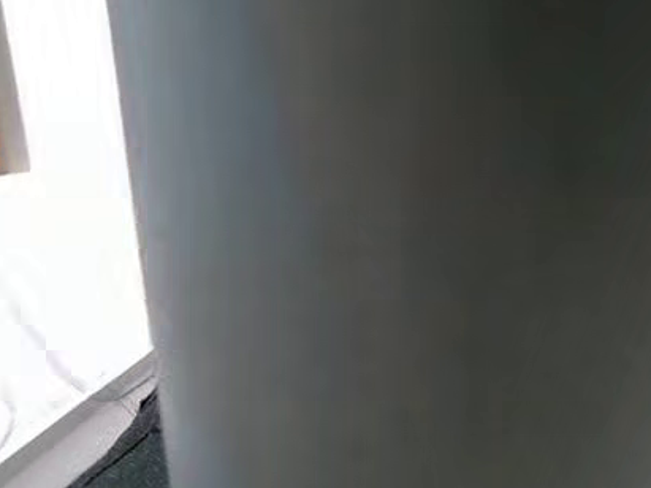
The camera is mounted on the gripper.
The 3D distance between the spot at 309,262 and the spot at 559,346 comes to 1.8 centimetres.
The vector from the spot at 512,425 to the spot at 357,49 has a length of 2.9 centimetres.
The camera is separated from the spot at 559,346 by 4.5 centimetres.
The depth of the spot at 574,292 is 4.4 centimetres.
